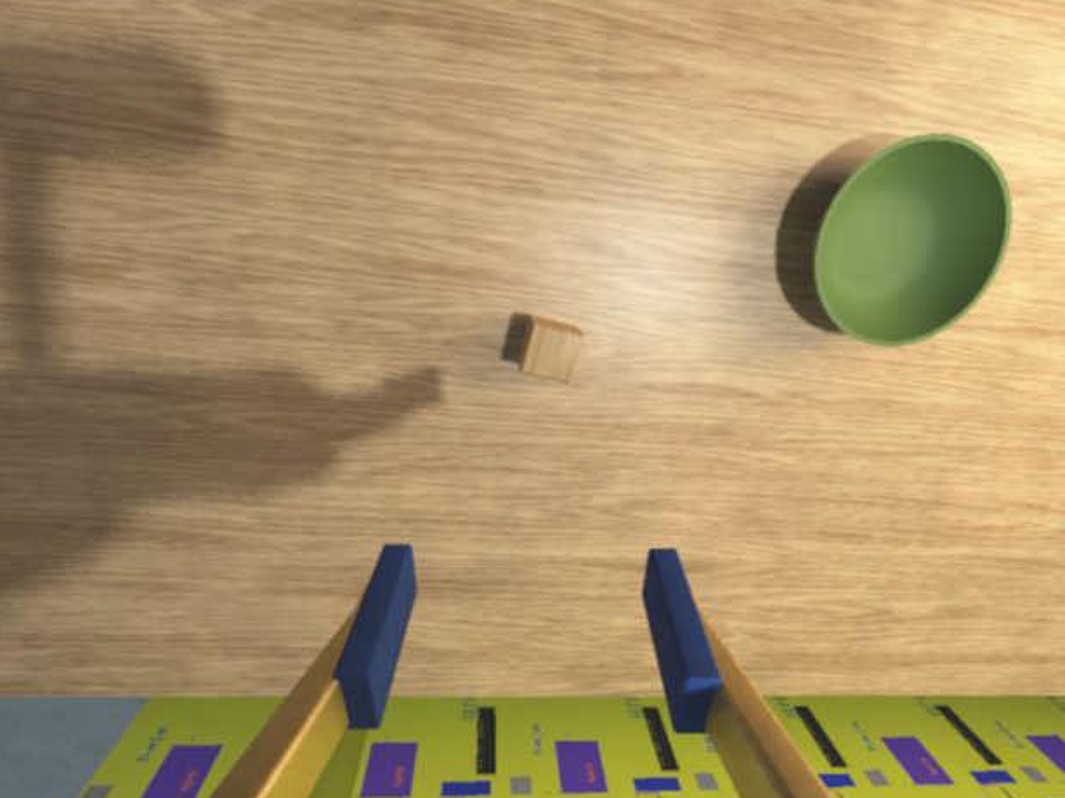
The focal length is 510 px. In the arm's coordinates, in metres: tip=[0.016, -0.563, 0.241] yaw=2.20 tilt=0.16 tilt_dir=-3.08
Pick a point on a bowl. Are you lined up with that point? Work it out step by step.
Bowl: pixel (913, 240)
Going straight down, the gripper lands at: (507, 383)
Error right in the picture ≈ 0.231 m
Error up in the picture ≈ 0.085 m
Picture right, in the arm's axes = (cos(yaw), sin(yaw)) = (cos(2.20), sin(2.20)) = (-0.589, 0.808)
Picture up, in the arm's axes = (-sin(yaw), cos(yaw)) = (-0.808, -0.589)
Move = error right * picture right + error up * picture up = 0.231 * (-0.589, 0.808) + 0.085 * (-0.808, -0.589) = (-0.205, 0.137) m
Target = tip + move = (0.016, -0.563) + (-0.205, 0.137) = (-0.189, -0.426) m
Length of the move = sqrt((-0.205)^2 + 0.137^2) = 0.247 m
Lined up (within 0.02 m)? 0.247 >= 0.02, so no
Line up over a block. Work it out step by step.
Block: pixel (550, 349)
Going straight down, the gripper lands at: (507, 383)
Error right in the picture ≈ 0.021 m
Error up in the picture ≈ 0.027 m
Picture right, in the arm's axes = (cos(yaw), sin(yaw)) = (cos(2.20), sin(2.20)) = (-0.589, 0.808)
Picture up, in the arm's axes = (-sin(yaw), cos(yaw)) = (-0.808, -0.589)
Move = error right * picture right + error up * picture up = 0.021 * (-0.589, 0.808) + 0.027 * (-0.808, -0.589) = (-0.034, 0.001) m
Target = tip + move = (0.016, -0.563) + (-0.034, 0.001) = (-0.018, -0.562) m
Length of the move = sqrt((-0.034)^2 + 0.001^2) = 0.034 m
Lined up already (within 0.02 m)? 0.034 >= 0.02, so no
